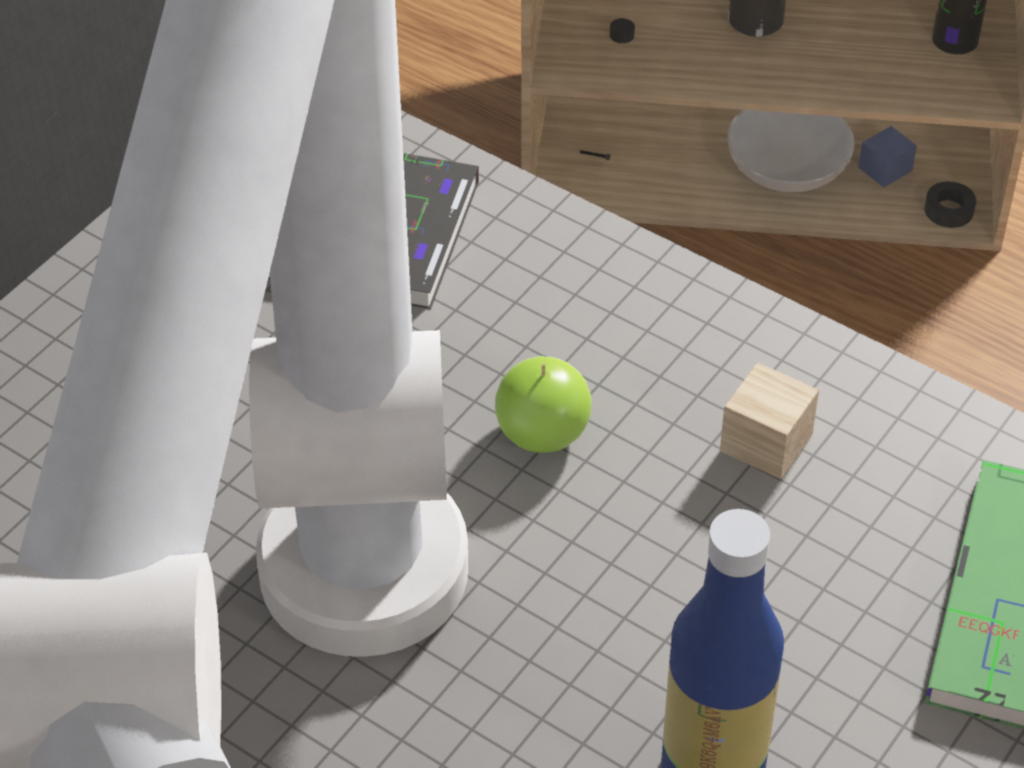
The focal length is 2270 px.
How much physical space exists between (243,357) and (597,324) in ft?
1.91

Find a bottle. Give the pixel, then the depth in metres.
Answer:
(725, 656), 1.180 metres

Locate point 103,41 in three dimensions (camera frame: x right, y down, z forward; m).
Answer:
(-0.275, -0.230, 1.530)

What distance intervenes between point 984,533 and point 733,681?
286 mm

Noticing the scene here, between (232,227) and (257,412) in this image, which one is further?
(257,412)

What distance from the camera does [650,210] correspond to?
2608 mm

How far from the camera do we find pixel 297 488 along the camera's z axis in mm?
1263

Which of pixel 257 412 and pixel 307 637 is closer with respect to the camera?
pixel 257 412

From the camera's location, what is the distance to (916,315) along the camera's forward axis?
8.238ft

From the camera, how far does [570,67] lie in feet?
8.18

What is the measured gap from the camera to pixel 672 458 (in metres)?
1.47

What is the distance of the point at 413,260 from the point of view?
1.56 meters

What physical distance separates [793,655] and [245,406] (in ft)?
1.31

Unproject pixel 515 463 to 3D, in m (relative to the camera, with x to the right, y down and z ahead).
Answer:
(0.002, 0.051, 1.466)

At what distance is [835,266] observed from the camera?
2.56 m

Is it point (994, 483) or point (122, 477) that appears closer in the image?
point (122, 477)

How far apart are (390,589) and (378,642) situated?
0.03 meters

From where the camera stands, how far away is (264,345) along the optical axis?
1.28 meters
